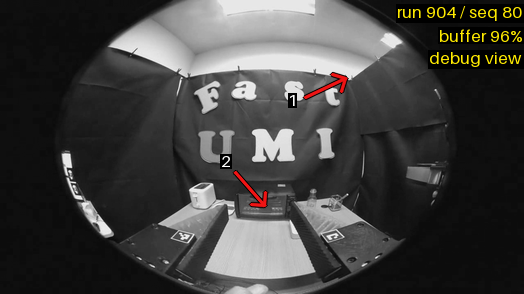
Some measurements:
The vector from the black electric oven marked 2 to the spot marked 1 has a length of 61.4 inches.
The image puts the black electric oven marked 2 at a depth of 24.3 inches.
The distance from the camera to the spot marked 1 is 38.6 inches.
